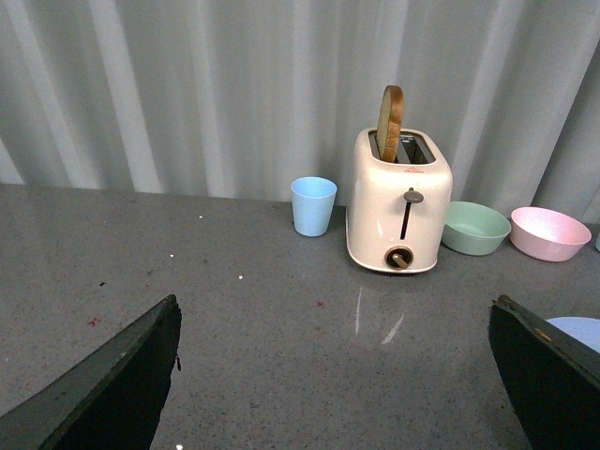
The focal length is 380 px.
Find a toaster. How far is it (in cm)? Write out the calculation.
Location: (398, 203)
Opposite edges: (351, 194), (448, 207)
Size in the image = sqrt((448 - 351)**2 + (207 - 194)**2) = 98 px
Physical size ~ 13.3 cm
Distance from the camera = focal length * physical size / size in the image = 380 * 13.3 / 98 = 51.6 cm
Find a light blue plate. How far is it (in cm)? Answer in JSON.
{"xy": [584, 328], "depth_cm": 44.5}
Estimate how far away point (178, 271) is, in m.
0.56
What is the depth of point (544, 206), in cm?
73.2
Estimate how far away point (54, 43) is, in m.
0.64
